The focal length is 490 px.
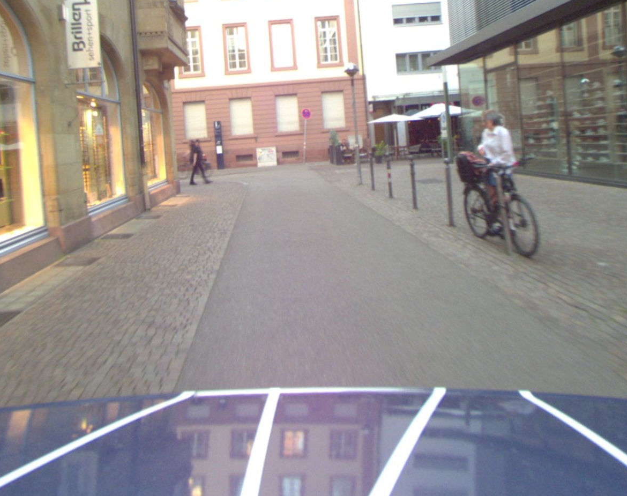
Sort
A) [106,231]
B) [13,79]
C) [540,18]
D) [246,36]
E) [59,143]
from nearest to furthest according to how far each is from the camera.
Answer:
[13,79] → [59,143] → [106,231] → [540,18] → [246,36]

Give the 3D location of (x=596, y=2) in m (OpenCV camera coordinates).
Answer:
(5.47, -4.72, 9.14)

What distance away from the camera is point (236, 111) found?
27.5 metres

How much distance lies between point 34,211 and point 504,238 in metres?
6.19

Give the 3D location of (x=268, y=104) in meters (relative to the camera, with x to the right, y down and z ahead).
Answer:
(-2.73, -8.33, 27.55)

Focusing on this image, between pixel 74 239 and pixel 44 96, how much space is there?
2136 mm

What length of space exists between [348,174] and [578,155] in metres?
9.60

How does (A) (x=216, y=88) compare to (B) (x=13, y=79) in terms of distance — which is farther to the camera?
(A) (x=216, y=88)

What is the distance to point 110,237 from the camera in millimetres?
8677

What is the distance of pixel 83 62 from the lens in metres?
6.64

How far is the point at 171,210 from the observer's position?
12.2 metres

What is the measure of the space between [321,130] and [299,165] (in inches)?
105

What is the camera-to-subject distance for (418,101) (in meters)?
28.1

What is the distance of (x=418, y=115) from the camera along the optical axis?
26.6 meters

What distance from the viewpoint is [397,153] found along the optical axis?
2606 cm

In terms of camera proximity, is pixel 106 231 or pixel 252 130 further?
pixel 252 130

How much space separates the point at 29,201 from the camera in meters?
6.54

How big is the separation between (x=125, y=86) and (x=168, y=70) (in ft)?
11.1

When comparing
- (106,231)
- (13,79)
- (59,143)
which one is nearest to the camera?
(13,79)

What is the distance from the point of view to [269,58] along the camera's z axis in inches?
1057

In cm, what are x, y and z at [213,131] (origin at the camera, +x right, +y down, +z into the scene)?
(-595, -674, 2749)

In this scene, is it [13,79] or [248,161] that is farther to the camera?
[248,161]

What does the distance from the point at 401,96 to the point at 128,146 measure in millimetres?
21084
